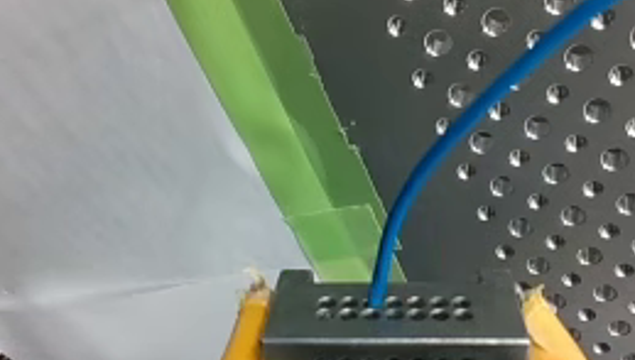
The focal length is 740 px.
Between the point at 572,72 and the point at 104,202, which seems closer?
the point at 572,72

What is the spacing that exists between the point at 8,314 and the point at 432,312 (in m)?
0.40

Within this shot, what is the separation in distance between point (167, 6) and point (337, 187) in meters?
0.09

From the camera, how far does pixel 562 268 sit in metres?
0.28

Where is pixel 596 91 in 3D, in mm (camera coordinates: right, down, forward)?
(90, -29, 234)

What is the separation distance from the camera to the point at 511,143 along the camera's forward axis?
25.4 centimetres

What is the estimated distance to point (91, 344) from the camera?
0.44 meters

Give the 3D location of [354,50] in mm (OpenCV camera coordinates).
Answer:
(13, -44, 252)

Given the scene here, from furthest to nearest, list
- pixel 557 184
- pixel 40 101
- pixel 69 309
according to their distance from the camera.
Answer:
pixel 69 309 → pixel 40 101 → pixel 557 184

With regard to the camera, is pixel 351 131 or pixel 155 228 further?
pixel 155 228

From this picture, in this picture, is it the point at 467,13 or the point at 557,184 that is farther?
the point at 557,184

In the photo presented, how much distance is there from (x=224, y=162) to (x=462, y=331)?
20.6 cm

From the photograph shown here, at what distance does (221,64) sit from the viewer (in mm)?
272

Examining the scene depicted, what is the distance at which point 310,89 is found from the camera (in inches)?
10.50

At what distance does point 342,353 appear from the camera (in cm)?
10.8

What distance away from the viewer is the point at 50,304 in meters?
0.43

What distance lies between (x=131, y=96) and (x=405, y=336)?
0.22m

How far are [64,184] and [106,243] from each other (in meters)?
0.04

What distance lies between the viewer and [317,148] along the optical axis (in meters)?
0.28

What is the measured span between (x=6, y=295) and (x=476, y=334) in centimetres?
38.8

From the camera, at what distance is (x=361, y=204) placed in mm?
291

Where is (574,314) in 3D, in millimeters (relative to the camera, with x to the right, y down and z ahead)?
(105, 55, 292)

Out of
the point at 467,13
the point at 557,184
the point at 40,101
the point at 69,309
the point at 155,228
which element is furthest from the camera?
the point at 69,309
